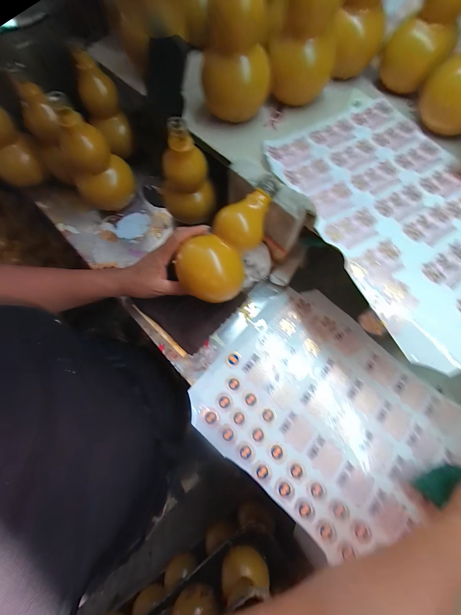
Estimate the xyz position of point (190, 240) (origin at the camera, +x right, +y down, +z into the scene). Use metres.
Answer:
(-0.054, -0.091, 0.316)

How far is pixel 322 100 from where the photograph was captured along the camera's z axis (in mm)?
368

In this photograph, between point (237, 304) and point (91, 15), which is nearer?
point (237, 304)

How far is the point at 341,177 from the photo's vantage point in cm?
34.6

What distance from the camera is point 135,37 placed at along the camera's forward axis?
417mm

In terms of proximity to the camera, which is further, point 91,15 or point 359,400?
point 91,15

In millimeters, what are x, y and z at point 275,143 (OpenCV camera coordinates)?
(70, -254, 363)

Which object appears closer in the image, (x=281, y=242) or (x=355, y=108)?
(x=281, y=242)

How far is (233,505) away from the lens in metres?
0.73

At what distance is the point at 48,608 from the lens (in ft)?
0.48

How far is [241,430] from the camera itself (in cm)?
35.0

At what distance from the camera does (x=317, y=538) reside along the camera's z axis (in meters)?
0.31

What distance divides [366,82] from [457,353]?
460 millimetres

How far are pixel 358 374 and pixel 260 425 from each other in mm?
179

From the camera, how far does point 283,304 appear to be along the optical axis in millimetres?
431

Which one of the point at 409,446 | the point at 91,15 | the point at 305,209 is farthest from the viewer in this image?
the point at 91,15

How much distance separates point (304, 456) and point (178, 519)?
1.990 feet

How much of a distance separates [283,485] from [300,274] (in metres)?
0.35

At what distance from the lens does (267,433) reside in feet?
1.15

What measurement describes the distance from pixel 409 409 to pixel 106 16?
2.891ft

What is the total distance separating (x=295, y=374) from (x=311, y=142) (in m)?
0.37

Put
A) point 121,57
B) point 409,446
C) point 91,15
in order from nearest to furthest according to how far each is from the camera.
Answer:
point 409,446 < point 121,57 < point 91,15

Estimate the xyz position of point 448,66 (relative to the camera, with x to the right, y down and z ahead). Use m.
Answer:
(0.297, -0.328, 0.319)
